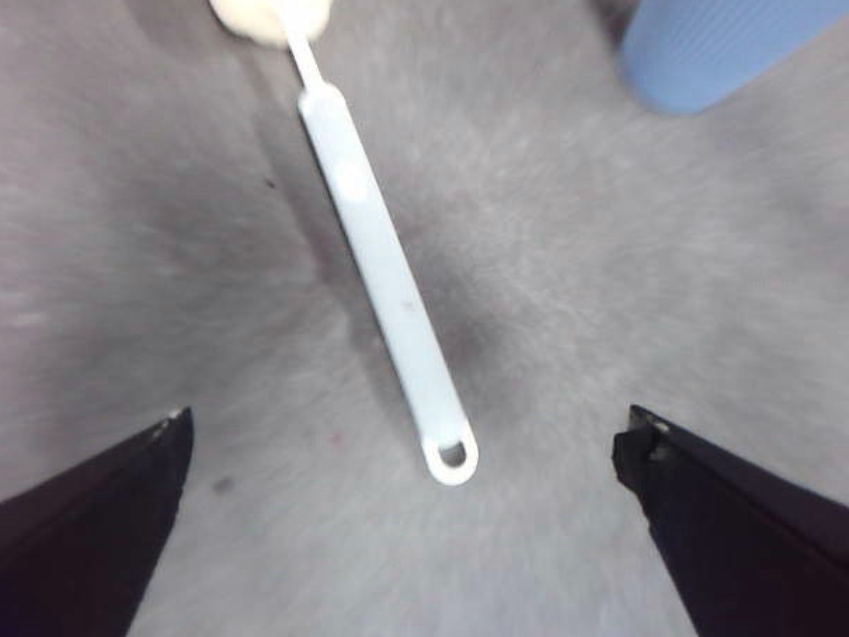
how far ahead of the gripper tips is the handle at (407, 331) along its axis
About 11.8 cm.

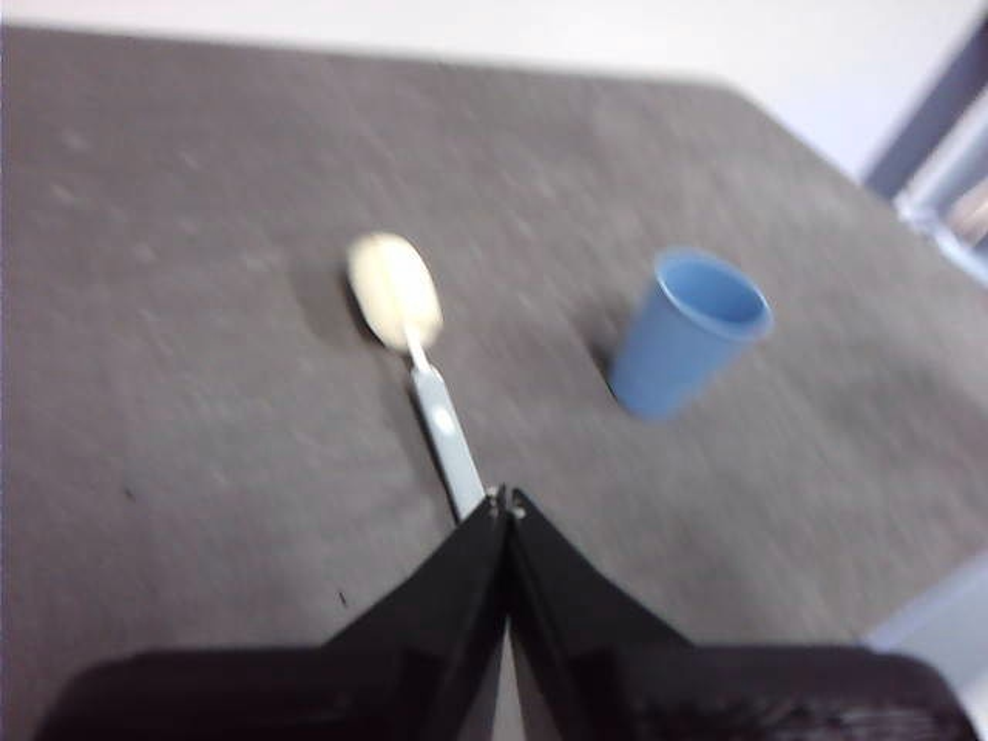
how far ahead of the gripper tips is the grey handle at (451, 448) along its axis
About 27.4 cm.

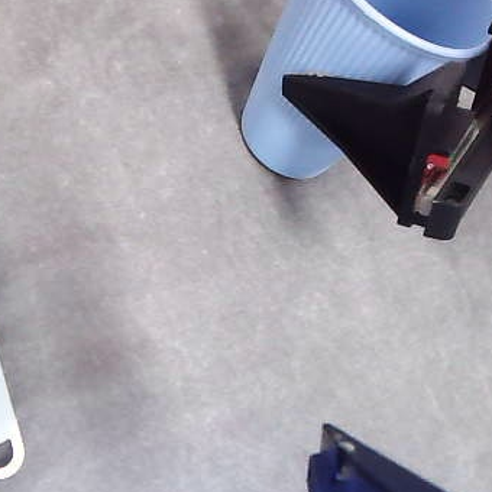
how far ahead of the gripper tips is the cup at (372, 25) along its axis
About 16.9 cm.

